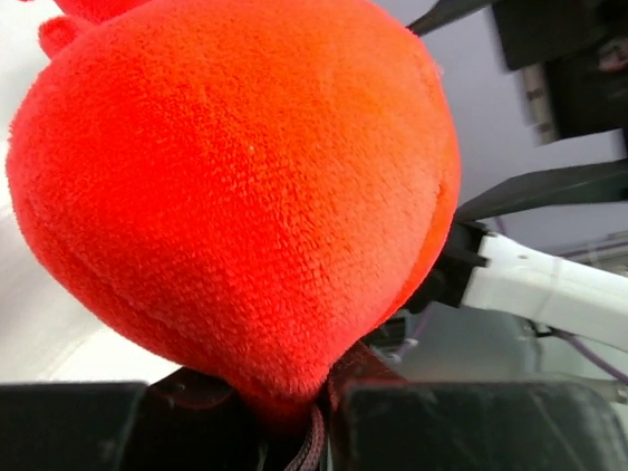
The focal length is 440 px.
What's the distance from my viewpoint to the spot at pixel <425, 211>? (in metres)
0.085 meters
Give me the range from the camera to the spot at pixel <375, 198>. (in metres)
0.079 meters
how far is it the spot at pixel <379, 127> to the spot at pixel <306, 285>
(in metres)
0.031 meters
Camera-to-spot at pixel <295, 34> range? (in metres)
0.080 meters
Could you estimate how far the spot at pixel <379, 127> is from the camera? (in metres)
0.080 meters
